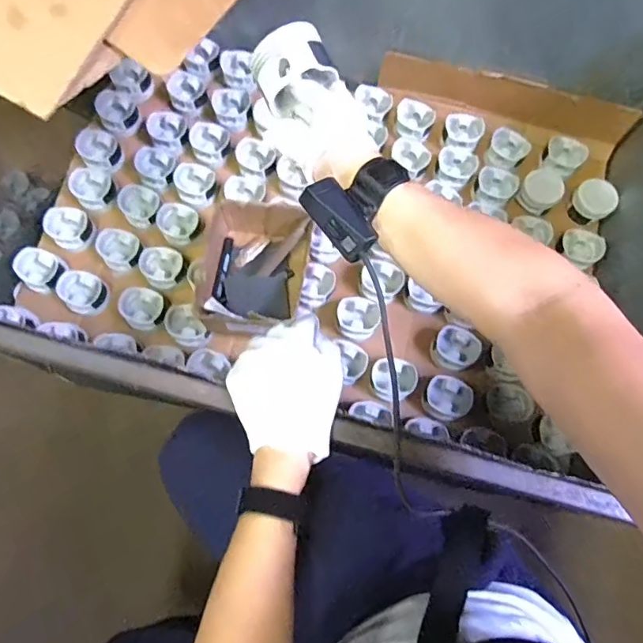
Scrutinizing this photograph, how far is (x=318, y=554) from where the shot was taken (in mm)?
477

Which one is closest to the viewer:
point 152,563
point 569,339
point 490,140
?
point 569,339

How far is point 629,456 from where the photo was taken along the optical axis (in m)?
0.264

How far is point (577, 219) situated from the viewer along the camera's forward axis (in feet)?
3.130

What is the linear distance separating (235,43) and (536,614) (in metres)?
1.066

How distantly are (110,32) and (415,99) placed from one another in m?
0.603

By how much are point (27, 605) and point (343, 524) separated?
0.984 meters

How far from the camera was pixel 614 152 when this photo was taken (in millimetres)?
985

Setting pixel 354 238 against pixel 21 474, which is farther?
pixel 21 474

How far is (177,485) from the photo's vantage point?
21.14 inches

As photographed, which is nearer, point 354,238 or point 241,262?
point 354,238

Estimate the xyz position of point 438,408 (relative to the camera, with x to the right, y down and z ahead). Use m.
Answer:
(0.196, 0.148, 0.820)

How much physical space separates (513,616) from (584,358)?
0.867 feet

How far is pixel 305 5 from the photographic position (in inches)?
34.84

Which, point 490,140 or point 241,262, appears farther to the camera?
point 490,140

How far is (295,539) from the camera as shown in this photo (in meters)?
0.378

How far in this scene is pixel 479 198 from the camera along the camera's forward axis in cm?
93.6

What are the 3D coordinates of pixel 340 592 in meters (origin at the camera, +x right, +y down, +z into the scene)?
(0.018, 0.266, 0.467)

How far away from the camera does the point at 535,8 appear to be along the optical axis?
0.833 meters

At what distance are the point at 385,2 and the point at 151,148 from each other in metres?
0.492

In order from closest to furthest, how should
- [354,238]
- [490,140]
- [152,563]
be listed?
[354,238]
[490,140]
[152,563]

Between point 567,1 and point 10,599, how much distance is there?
1588 mm

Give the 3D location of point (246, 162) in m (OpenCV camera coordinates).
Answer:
(-0.145, -0.303, 0.942)
